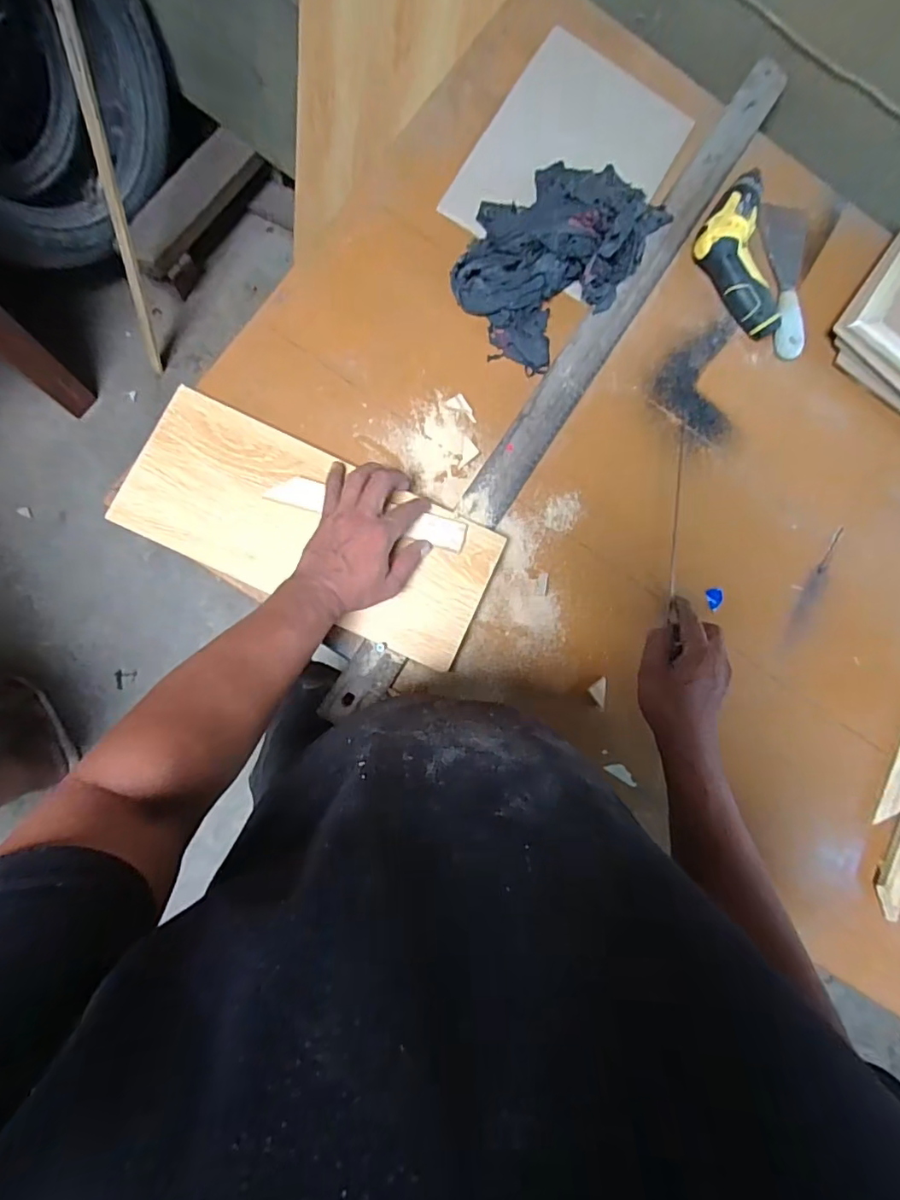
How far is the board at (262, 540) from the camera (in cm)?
56.4
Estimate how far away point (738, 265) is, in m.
0.64
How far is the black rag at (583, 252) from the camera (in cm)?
62.3
